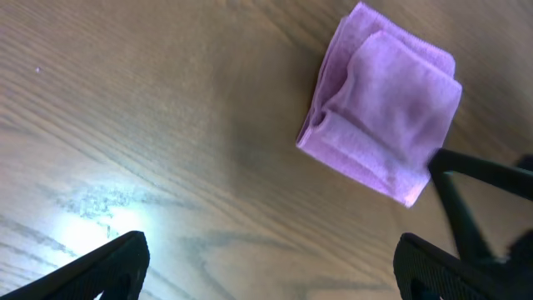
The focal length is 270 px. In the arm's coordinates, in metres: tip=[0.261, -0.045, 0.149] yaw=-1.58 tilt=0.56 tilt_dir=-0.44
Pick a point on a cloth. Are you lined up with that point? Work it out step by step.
Cloth: pixel (387, 96)
Spot straight below the gripper: (222, 195)
Error right in the image ≈ 0.160 m
Error up in the image ≈ 0.099 m
Image right, in the arm's axes = (cos(yaw), sin(yaw)) = (cos(-1.58), sin(-1.58)) = (-0.009, -1.000)
Image up, in the arm's axes = (-sin(yaw), cos(yaw)) = (1.000, -0.009)
Move = error right * image right + error up * image up = 0.160 * (-0.009, -1.000) + 0.099 * (1.000, -0.009) = (0.098, -0.161) m
Target = tip + move = (0.261, -0.045) + (0.098, -0.161) = (0.359, -0.206) m
Distance to move = sqrt(0.098^2 + (-0.161)^2) = 0.188 m
Lined up (within 0.02 m)? 0.188 >= 0.02, so no
